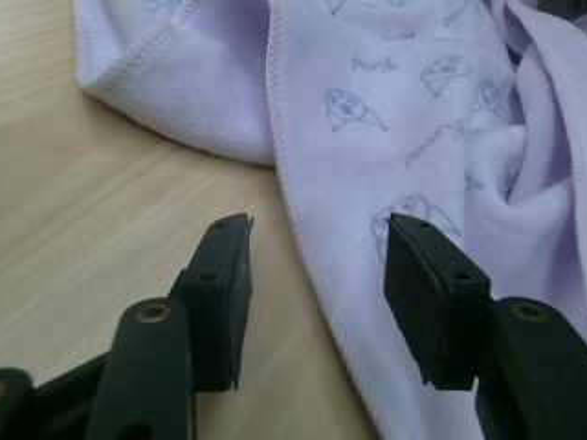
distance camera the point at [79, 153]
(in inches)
Roughly 5.2 in.

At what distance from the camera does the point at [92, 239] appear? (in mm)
Roughly 119 mm.

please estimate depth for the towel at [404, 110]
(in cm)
Roughly 17.1 cm.

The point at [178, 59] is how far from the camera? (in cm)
Roughly 14.0 cm.

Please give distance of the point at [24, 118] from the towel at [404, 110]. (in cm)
Roughly 14.4 cm.

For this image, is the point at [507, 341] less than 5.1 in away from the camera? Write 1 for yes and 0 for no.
1

